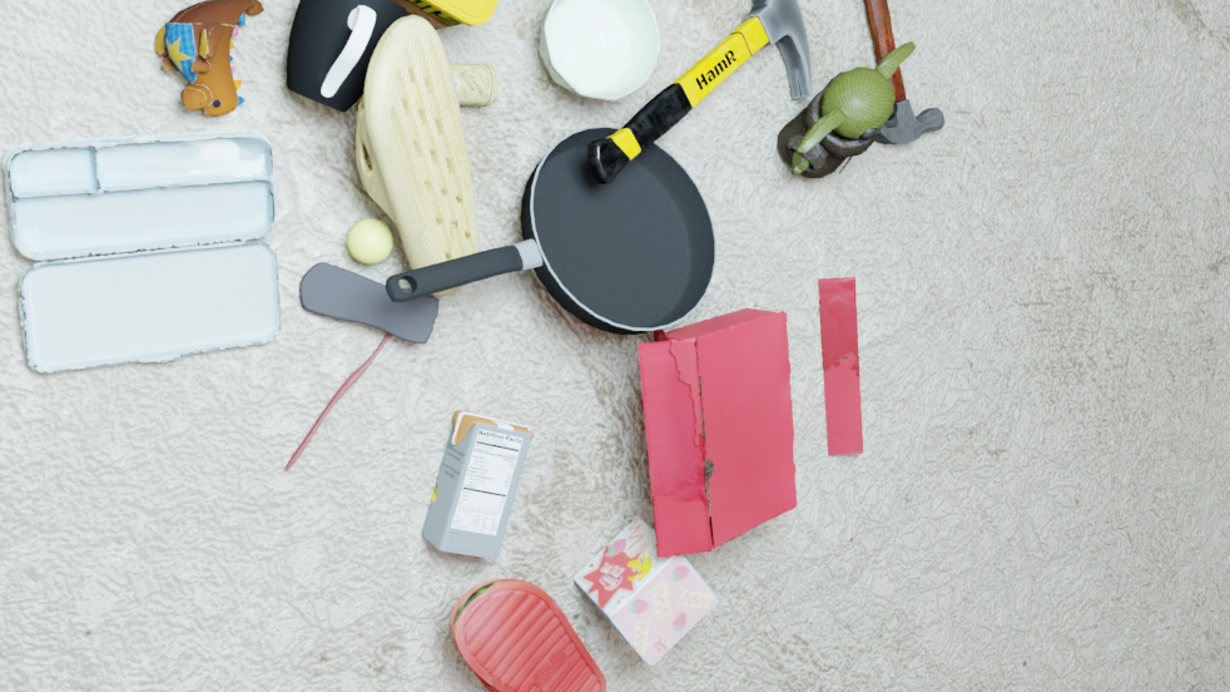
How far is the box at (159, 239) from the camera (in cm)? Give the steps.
Opposite edges: (14, 249), (273, 251)
True size across the view ~ 21.1 cm
Size in pixels = sqrt((273 - 14)**2 + (251 - 249)**2) = 259 px
Focal length ~ 1150 px
Distance = focal length * true size / size in pixels = 1150 * 21.1 / 259 = 93.7 cm
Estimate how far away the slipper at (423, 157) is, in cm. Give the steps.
Opposite edges: (391, 24), (430, 265)
True size across the view ~ 21.0 cm
Size in pixels = sqrt((430 - 391)**2 + (265 - 24)**2) = 244 px
Distance = focal length * true size / size in pixels = 1150 * 21.0 / 244 = 99.0 cm
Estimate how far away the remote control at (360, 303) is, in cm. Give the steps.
Opposite edges: (300, 282), (434, 322)
True size across the view ~ 12.5 cm
Size in pixels = sqrt((434 - 300)**2 + (322 - 282)**2) = 140 px
Distance = focal length * true size / size in pixels = 1150 * 12.5 / 140 = 102.7 cm
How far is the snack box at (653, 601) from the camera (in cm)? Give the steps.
Opposite edges: (604, 546), (687, 633)
True size across the view ~ 12.0 cm
Size in pixels = sqrt((687 - 604)**2 + (633 - 546)**2) = 120 px
Distance = focal length * true size / size in pixels = 1150 * 12.0 / 120 = 115.0 cm
